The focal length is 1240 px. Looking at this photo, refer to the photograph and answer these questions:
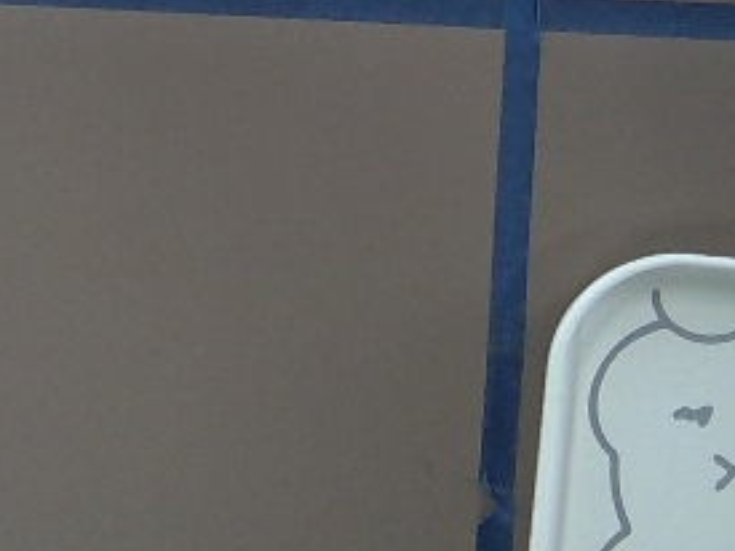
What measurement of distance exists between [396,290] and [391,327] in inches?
0.41

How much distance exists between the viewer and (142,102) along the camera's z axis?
33.4cm

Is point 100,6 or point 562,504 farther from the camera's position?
point 562,504

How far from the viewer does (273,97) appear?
1.104ft

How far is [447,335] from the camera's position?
34.8 cm

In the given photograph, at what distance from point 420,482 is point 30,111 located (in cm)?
14.8

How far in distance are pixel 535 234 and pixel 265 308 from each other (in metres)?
0.08

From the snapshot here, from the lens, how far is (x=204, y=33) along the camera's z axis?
33.3 cm

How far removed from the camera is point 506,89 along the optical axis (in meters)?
0.34

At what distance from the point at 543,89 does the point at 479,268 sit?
2.05 inches

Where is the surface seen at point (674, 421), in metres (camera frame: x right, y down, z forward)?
(0.084, 0.040, 0.353)

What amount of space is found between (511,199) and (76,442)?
13.7 cm

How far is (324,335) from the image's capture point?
0.34 m

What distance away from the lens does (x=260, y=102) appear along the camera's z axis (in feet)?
1.10

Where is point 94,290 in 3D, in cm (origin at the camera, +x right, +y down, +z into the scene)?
(-7.5, 0.4, 33.9)

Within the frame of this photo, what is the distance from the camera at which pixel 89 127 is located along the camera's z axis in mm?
333

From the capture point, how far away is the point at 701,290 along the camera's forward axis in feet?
1.15

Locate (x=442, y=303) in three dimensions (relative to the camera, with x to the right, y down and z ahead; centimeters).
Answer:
(2.0, 0.8, 34.6)

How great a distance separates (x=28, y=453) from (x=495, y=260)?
139 millimetres

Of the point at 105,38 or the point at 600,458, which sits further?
the point at 600,458
